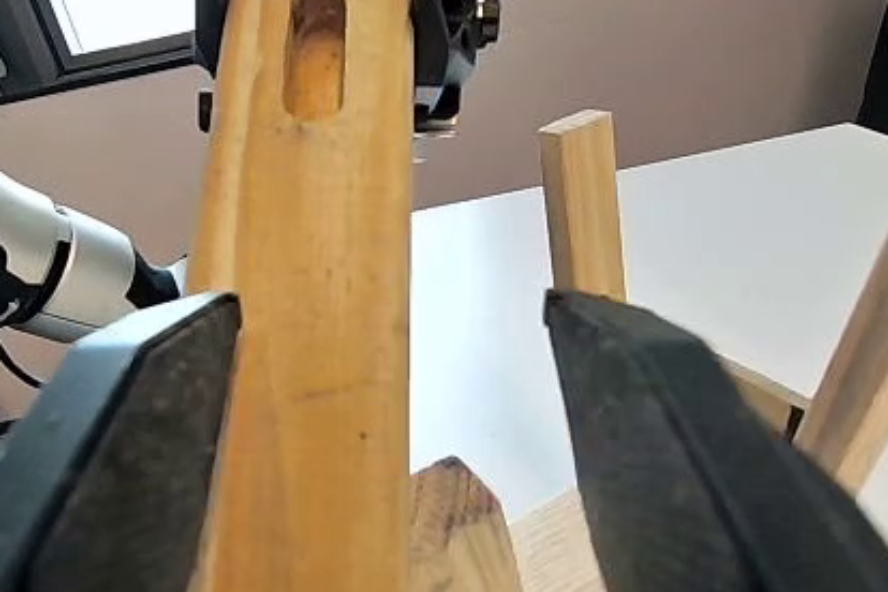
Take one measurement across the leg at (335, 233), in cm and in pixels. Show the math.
Actual span ~ 4.0 cm
Edges: (199, 232), (411, 234)
Span in pixels = sqrt((411 - 199)**2 + (234 - 232)**2) = 212 px
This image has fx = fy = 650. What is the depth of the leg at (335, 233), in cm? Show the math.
Depth = focal length * actual span / span in pixels = 650 * 4.0 / 212 = 12.3 cm
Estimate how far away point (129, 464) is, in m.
0.066
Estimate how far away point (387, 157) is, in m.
0.127
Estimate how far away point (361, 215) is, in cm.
12.2
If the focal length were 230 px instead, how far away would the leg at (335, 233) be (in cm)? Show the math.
Depth = focal length * actual span / span in pixels = 230 * 4.0 / 212 = 4.3 cm
